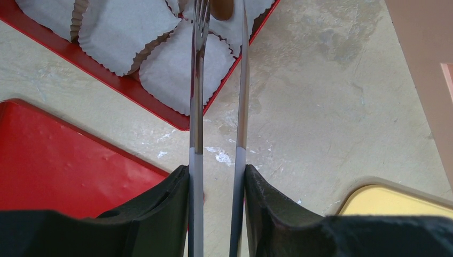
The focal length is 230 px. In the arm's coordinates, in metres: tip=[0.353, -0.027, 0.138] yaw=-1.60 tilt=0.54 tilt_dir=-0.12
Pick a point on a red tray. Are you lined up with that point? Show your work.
Red tray: at (52, 42)
Going straight down, the gripper lands at: (216, 121)
Offset right in the picture ≈ -0.135 m
Offset up in the picture ≈ 0.080 m
Picture right, in the arm's axes = (cos(yaw), sin(yaw)) = (cos(-1.60), sin(-1.60)) = (-0.029, -1.000)
Picture up, in the arm's axes = (-sin(yaw), cos(yaw)) = (1.000, -0.029)
Move = offset right × picture right + offset up × picture up = -0.135 × (-0.029, -1.000) + 0.080 × (1.000, -0.029) = (0.084, 0.133) m
Target = tip + move = (0.353, -0.027) + (0.084, 0.133) = (0.437, 0.106) m
Length of the move = √(0.084² + 0.133²) = 0.157 m
Lined up (within 0.02 m)? 0.157 ≥ 0.02, so no
